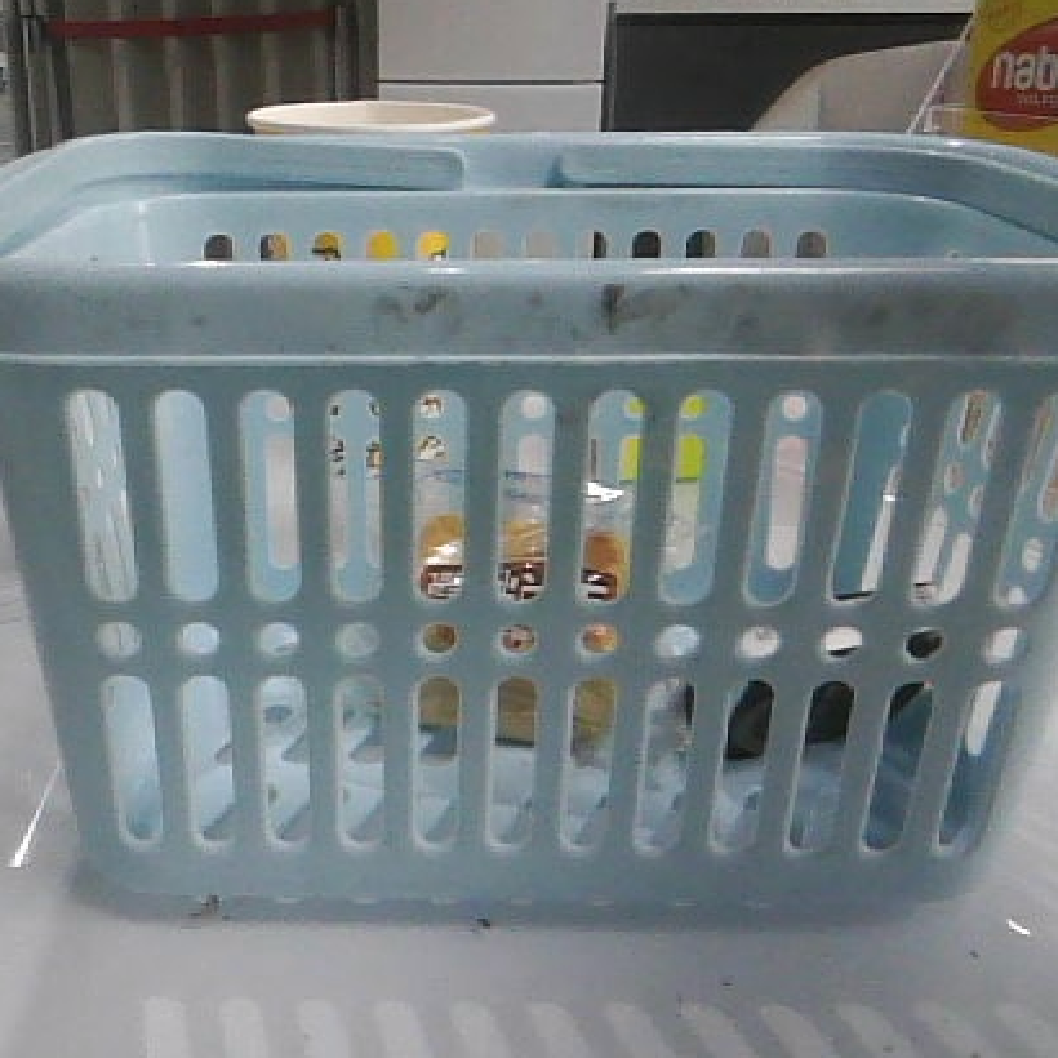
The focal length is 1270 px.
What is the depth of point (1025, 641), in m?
0.302
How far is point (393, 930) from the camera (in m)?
0.345
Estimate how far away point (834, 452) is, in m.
0.277
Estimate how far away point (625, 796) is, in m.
0.322
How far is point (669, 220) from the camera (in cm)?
44.9
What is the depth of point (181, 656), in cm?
30.6
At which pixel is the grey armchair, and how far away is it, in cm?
(883, 86), 162.8 cm
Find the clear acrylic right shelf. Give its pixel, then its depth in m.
(945, 114), 0.666 m
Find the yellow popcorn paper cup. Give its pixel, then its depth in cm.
(362, 117), 68.0 cm
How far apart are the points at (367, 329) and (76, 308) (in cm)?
5.7
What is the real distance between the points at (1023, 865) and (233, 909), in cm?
22.6
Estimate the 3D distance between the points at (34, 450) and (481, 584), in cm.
10.6
